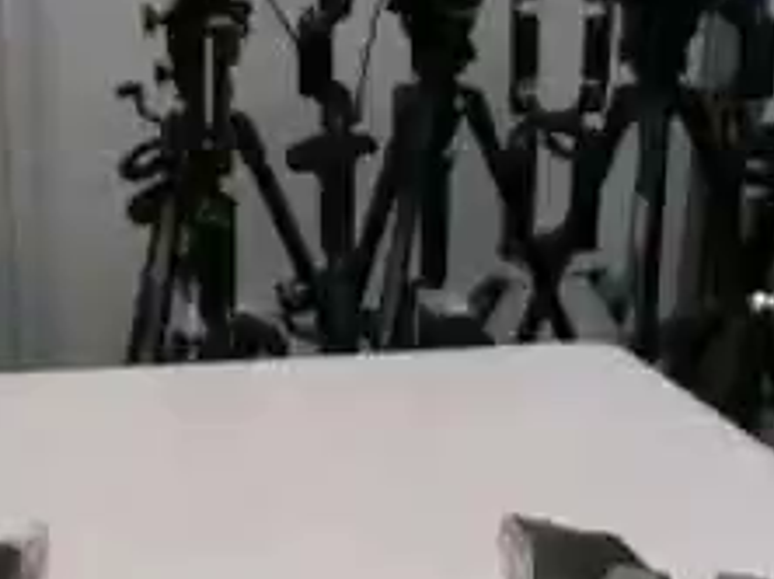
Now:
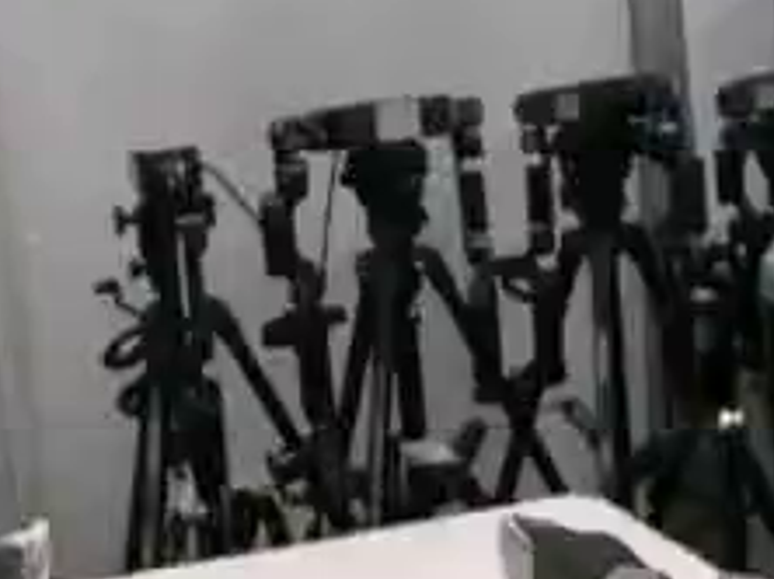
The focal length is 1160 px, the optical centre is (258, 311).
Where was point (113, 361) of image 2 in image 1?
[129, 171]
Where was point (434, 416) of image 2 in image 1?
[455, 266]
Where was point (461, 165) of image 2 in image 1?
[518, 5]
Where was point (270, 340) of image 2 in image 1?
[293, 163]
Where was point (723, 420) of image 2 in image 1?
[756, 303]
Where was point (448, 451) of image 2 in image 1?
[464, 305]
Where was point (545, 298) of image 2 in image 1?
[587, 159]
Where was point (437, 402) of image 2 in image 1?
[460, 252]
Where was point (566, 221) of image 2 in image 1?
[621, 77]
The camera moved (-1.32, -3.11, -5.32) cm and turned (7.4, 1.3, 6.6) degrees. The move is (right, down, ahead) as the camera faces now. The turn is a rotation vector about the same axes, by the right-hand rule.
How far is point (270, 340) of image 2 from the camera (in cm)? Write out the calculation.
In image 1: (293, 163)
Lens distortion: small
With the camera's turn undone = (293, 163) rotated by (-7.4, -1.3, -6.6) degrees = (258, 312)
Shift in y = 312 - 340 = -28 px
Pixels from centre = 312 - 311 = 1 px
Depth = (focal length × move down - pixels from centre × move ahead) / shift = (1160 × (-3.11) - 1 × (-5.32)) / (-28) = (-3607.6 - (-5.32)) / (-28) = -3602.28 / (-28) = 128.7 cm
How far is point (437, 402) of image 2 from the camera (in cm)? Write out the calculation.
In image 1: (460, 252)
Lens distortion: small
With the camera's turn undone = (460, 252) rotated by (-7.4, -1.3, -6.6) degrees = (434, 380)
Shift in y = 380 - 402 = -22 px
Pixels from centre = 380 - 311 = 69 px
Depth = (focal length × move down - pixels from centre × move ahead) / shift = (1160 × (-3.11) - 69 × (-5.32)) / (-22) = (-3607.6 - (-367.08)) / (-22) = -3240.52 / (-22) = 147.3 cm
